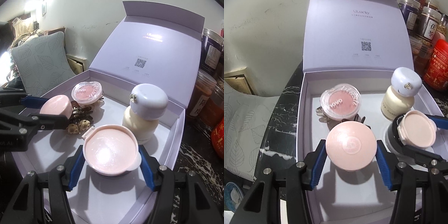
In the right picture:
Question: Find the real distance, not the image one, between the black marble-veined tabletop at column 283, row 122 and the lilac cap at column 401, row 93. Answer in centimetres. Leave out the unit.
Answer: 20.3

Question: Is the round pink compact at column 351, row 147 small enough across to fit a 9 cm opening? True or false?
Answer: True.

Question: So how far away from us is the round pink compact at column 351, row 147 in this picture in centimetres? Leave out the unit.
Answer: 10.5

